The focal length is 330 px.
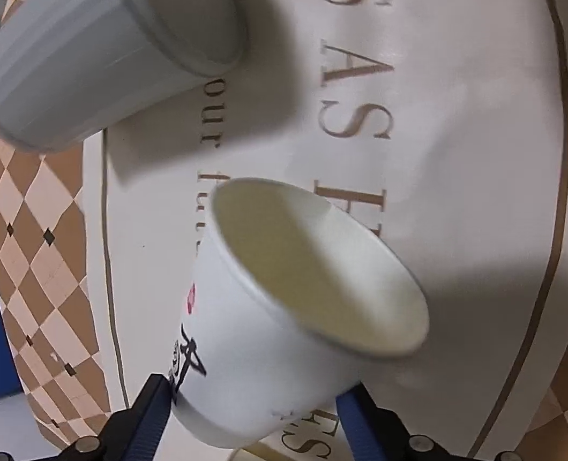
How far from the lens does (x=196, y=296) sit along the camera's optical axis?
80mm

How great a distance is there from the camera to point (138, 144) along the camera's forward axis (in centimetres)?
15.5

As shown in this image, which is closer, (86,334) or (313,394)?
(313,394)

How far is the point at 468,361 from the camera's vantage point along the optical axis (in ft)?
0.365

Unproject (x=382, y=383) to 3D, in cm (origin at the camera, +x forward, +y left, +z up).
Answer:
(12.6, -4.4, -6.3)

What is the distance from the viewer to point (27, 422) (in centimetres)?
57.7

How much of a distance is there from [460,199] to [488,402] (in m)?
0.087

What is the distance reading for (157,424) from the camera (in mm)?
87

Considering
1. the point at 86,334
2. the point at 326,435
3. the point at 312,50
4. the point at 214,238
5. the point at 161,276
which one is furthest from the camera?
the point at 86,334

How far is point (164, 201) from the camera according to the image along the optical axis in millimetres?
154

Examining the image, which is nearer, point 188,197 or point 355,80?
point 355,80

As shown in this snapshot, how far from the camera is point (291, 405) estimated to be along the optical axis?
7.8 cm

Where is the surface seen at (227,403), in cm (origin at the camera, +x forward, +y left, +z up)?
(8.4, 1.6, -4.9)

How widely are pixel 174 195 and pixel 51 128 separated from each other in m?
0.067

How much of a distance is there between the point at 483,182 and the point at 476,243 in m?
0.023

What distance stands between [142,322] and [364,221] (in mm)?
135

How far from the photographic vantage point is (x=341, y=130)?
12.0cm

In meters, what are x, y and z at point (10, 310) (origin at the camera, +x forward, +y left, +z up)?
(0.253, 0.290, -0.071)

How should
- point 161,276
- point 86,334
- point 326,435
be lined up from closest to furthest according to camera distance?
point 326,435
point 161,276
point 86,334

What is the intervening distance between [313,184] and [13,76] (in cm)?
12.6

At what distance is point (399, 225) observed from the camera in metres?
0.117

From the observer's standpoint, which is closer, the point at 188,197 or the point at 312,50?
the point at 312,50

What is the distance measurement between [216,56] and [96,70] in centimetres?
4.0
